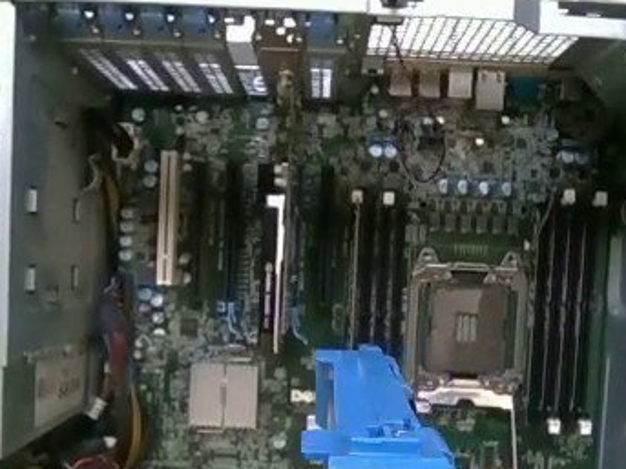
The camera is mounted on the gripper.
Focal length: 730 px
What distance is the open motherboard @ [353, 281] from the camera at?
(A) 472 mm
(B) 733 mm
(A) 472 mm

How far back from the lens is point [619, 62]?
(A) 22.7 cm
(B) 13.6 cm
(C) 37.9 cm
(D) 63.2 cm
(C) 37.9 cm

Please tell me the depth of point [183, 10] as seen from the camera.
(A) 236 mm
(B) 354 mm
(B) 354 mm

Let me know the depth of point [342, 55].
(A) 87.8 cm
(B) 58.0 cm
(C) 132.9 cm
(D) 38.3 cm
(D) 38.3 cm

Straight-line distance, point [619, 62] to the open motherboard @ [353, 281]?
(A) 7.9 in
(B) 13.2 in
(A) 7.9 in

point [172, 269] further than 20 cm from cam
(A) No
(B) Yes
(B) Yes

